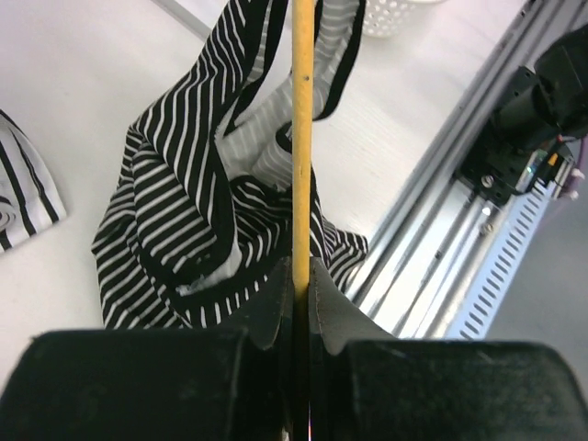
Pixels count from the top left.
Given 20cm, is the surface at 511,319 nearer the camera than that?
No.
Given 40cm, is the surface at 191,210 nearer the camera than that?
Yes.
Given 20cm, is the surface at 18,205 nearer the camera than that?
No.
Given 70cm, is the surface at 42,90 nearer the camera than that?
Yes.
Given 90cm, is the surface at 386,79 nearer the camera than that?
Yes.
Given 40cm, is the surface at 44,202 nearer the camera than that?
Yes.
